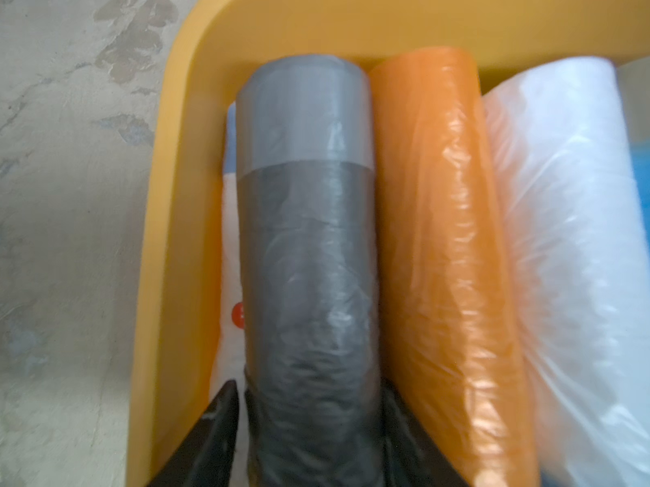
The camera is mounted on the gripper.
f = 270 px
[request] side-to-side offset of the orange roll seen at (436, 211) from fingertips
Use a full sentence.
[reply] The horizontal offset in the image from the tool tip to the orange roll seen at (436, 211) is 3.8 cm right.
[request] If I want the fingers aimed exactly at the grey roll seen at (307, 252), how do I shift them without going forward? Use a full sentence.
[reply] Lining the jaws up with the grey roll seen at (307, 252) requires a translation of 0.0 cm left and 5.1 cm up.
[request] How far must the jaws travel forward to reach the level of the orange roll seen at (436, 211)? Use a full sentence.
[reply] The gripper's remaining advance to be level with the orange roll seen at (436, 211) is 1.4 cm.
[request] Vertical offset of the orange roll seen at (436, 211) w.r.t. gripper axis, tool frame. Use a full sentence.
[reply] In the wrist camera image, the vertical offset of the orange roll seen at (436, 211) from the gripper's pointing line is 5.8 cm up.
